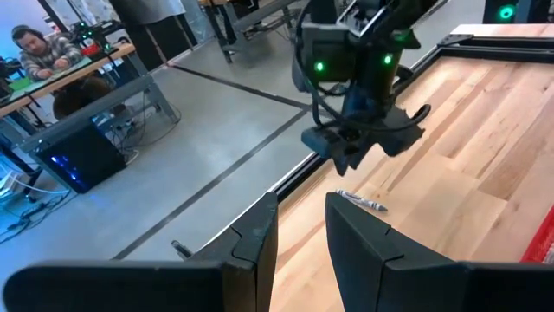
Operator: I'd like to know the vertical offset, gripper frame, from my fingers' line to the orange basket at <535, 247>. Measure in centimeters. Reply in plain English.
Robot: The end-effector-frame vertical offset from the gripper line to the orange basket at <535, 247> comes out to 13.2 cm down.
